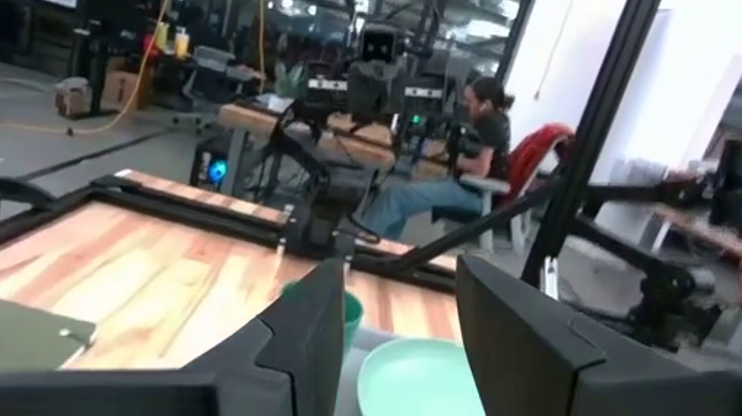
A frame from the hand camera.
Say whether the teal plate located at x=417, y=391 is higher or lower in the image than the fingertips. lower
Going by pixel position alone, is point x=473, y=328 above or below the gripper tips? below
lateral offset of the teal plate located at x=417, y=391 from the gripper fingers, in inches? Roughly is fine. 2 in to the right
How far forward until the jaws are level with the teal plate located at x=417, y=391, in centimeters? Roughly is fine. approximately 31 cm
